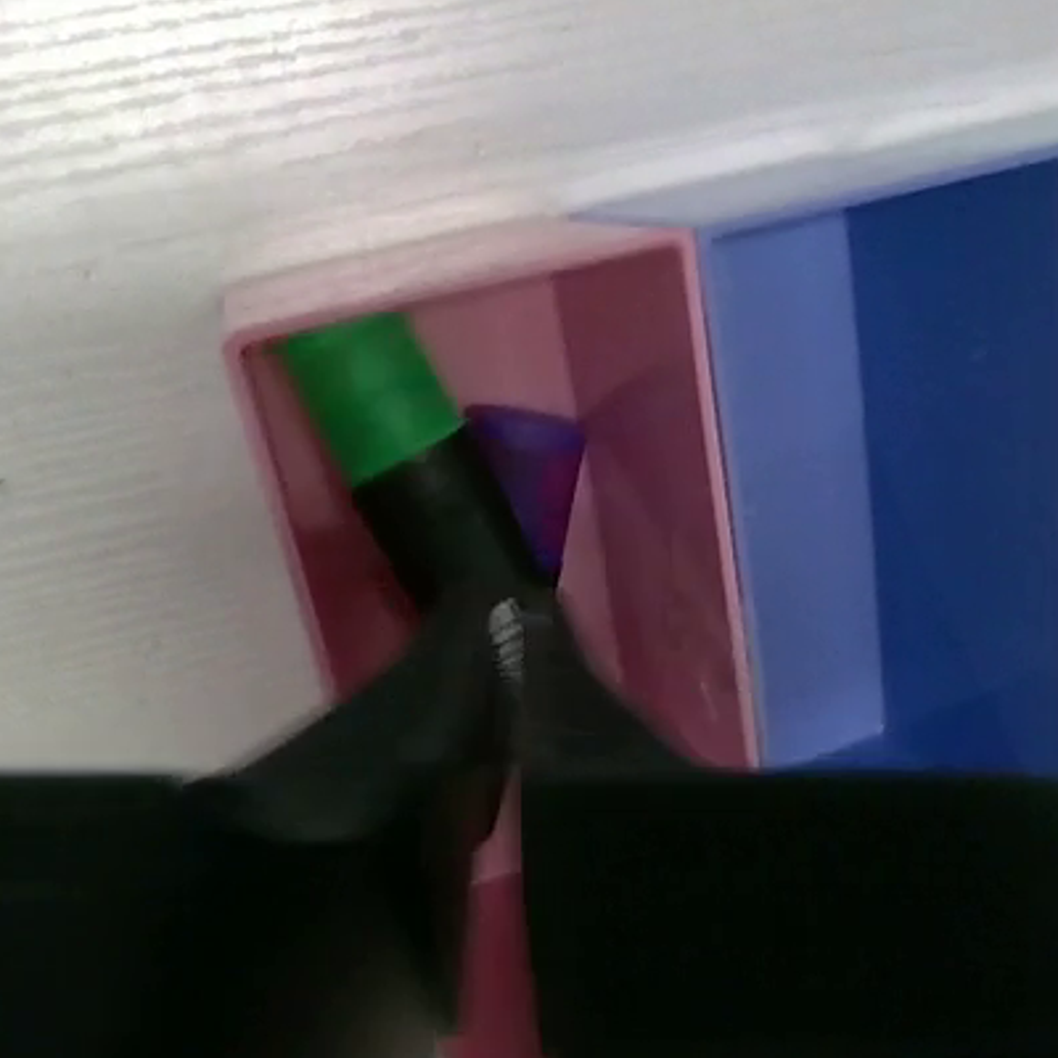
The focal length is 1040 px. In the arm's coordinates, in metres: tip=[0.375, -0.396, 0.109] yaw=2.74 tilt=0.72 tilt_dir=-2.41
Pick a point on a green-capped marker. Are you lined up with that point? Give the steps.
Green-capped marker: pixel (432, 501)
Where the gripper would land if lowered straight down: (441, 537)
Offset right in the image ≈ -0.001 m
Offset up in the image ≈ 0.006 m
Image right, in the arm's axes = (cos(yaw), sin(yaw)) = (cos(2.74), sin(2.74)) = (-0.920, 0.391)
Image up, in the arm's axes = (-sin(yaw), cos(yaw)) = (-0.391, -0.920)
Move = offset right × image right + offset up × image up = -0.001 × (-0.920, 0.391) + 0.006 × (-0.391, -0.920) = (-0.001, -0.006) m
Goal = tip + move = (0.375, -0.396) + (-0.001, -0.006) = (0.374, -0.402) m
Length of the move = √((-0.001)² + (-0.006)²) = 0.006 m
Lined up (within 0.02 m)? 0.006 < 0.02, so yes
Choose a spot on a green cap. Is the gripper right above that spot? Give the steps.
Green cap: pixel (379, 403)
Where the gripper would land if lowered straight down: (441, 537)
Offset right in the image ≈ -0.009 m
Offset up in the image ≈ 0.023 m
Image right, in the arm's axes = (cos(yaw), sin(yaw)) = (cos(2.74), sin(2.74)) = (-0.920, 0.391)
Image up, in the arm's axes = (-sin(yaw), cos(yaw)) = (-0.391, -0.920)
Move = offset right × image right + offset up × image up = -0.009 × (-0.920, 0.391) + 0.023 × (-0.391, -0.920) = (-0.001, -0.025) m
Goal = tip + move = (0.375, -0.396) + (-0.001, -0.025) = (0.374, -0.421) m
Length of the move = √((-0.001)² + (-0.025)²) = 0.025 m
Lined up (within 0.02 m)? 0.025 ≥ 0.02, so no
